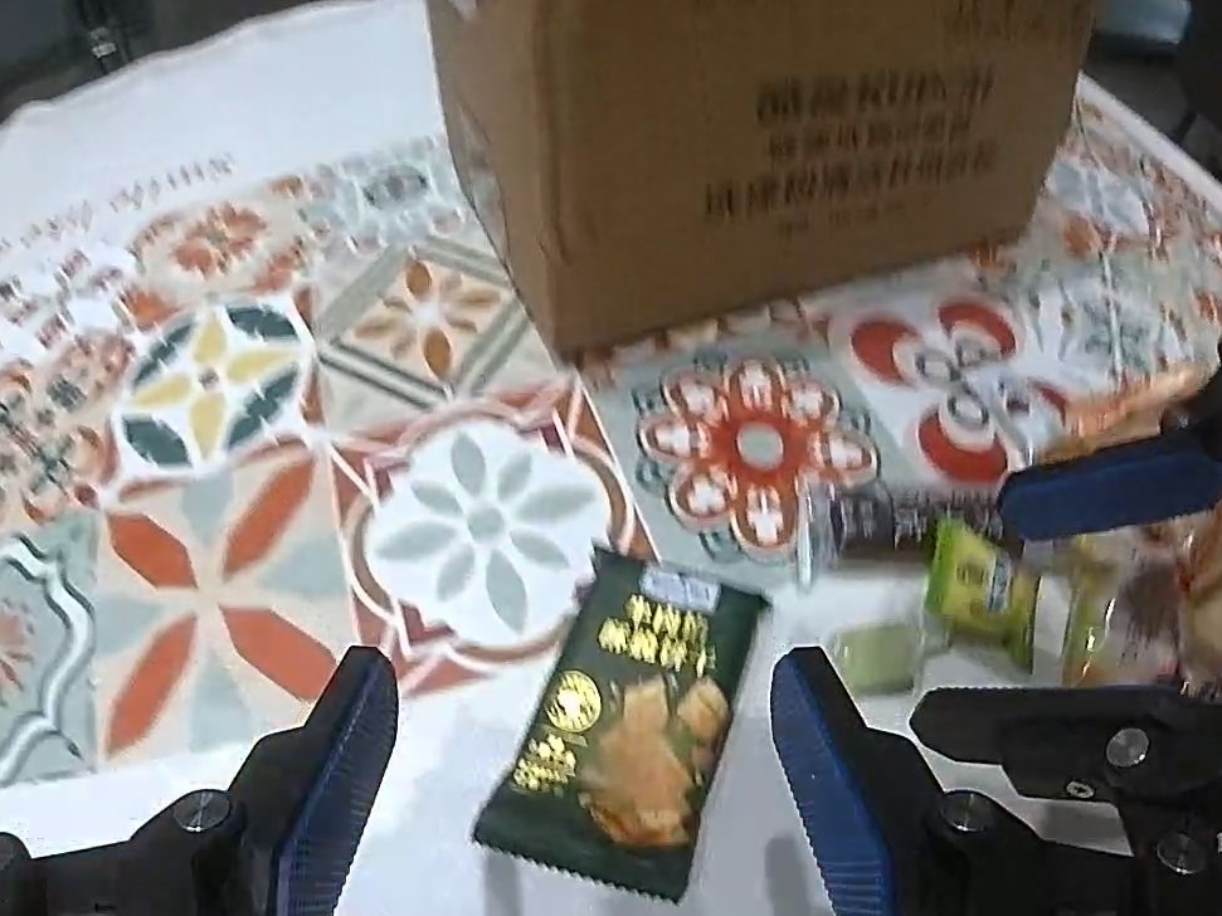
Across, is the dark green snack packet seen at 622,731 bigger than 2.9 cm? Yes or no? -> yes
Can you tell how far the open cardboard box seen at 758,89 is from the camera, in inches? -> Estimated at 8.0 in.
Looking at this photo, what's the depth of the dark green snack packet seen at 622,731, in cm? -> Approximately 18.3 cm.
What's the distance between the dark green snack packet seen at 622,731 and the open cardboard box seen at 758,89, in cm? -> Approximately 18.1 cm.
